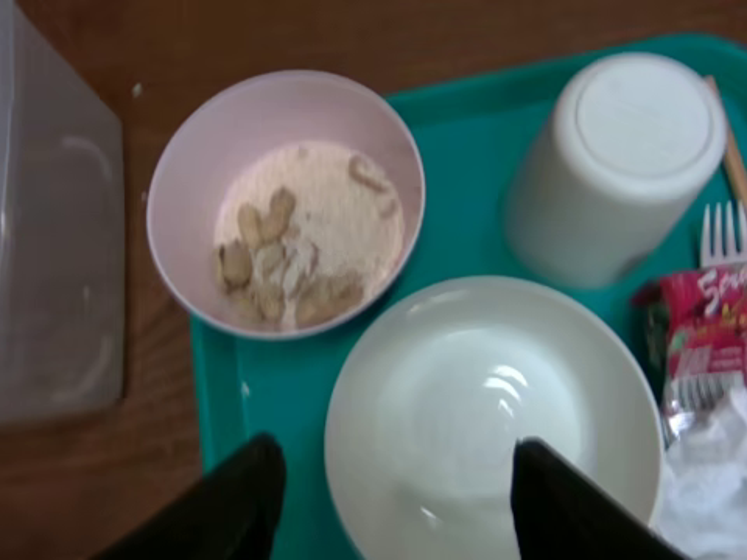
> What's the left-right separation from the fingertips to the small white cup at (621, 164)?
3 inches to the right
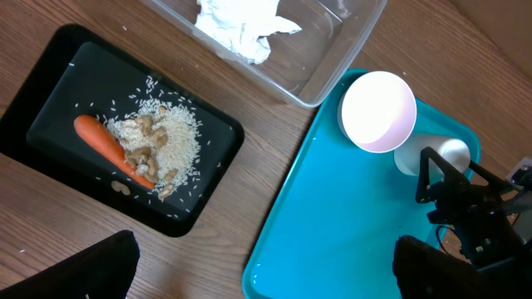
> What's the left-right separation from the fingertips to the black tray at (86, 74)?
10 inches to the left
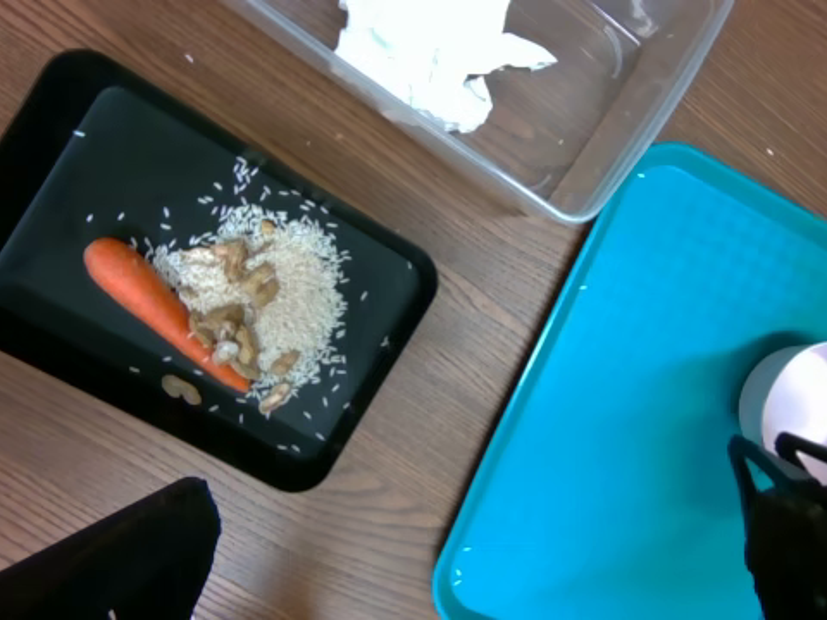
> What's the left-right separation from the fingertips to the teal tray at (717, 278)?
7 inches to the right
